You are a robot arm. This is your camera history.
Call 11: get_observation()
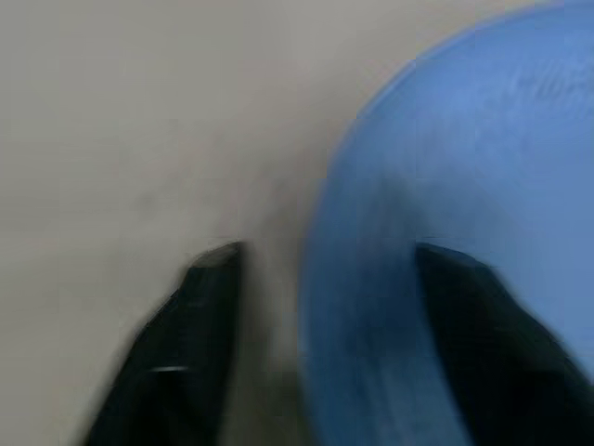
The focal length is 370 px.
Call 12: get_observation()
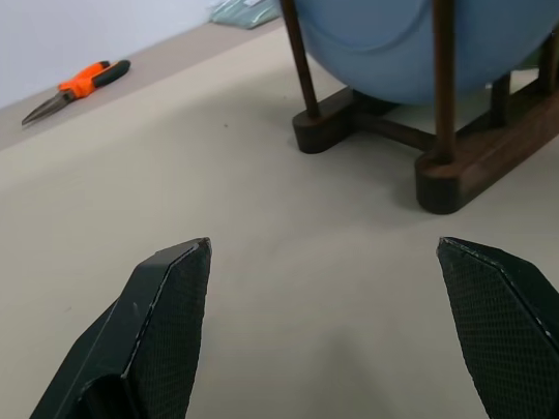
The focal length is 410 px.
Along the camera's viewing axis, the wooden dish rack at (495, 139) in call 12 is seventeen centimetres out.
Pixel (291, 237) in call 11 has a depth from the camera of eleven centimetres.
